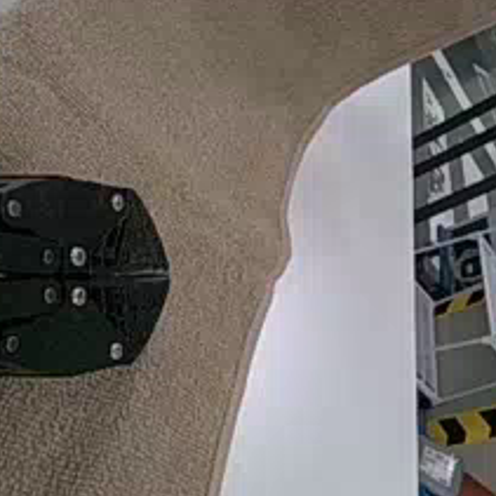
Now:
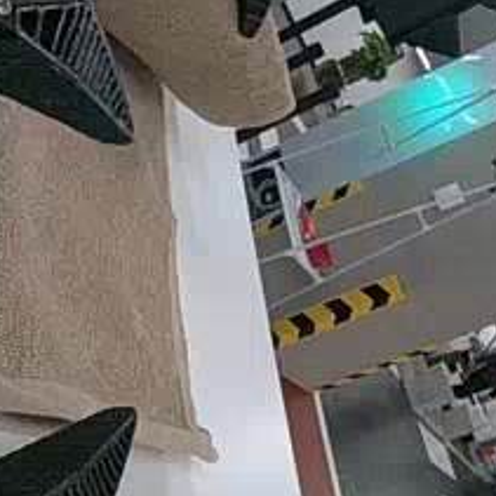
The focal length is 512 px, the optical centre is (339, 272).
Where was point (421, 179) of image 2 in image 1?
out of view
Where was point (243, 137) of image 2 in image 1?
[447, 205]
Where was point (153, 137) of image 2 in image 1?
[229, 299]
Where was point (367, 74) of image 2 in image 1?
out of view
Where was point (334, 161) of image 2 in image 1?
out of view
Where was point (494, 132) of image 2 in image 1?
out of view
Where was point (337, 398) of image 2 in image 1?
out of view
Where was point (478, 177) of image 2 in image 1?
out of view
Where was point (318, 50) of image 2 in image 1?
out of view
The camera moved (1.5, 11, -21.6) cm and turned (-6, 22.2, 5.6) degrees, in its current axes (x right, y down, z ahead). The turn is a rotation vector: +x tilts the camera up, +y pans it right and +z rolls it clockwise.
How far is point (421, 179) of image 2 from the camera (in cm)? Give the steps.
Same point in image 1: out of view, so can't triangulate
Depth by eye ≈ 254.5 cm
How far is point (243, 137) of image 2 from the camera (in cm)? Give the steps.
Same point in image 1: (447, 205)
Lens distortion: small
With the camera's turn undone = (447, 205) rotated by (6, -22.2, -5.6) degrees = (236, 149)
Disparity in y = 149 - 137 = 12 px
Pixels from centre = 149 - 272 = -123 px
Depth = (focal length · move down - pixels from centre · move ahead) / disparity = (512 · 11 - (-123) · (-21.6)) / 12 = (5632 - 2656.8) / 12 = 2975.2 / 12 = 247.9 cm
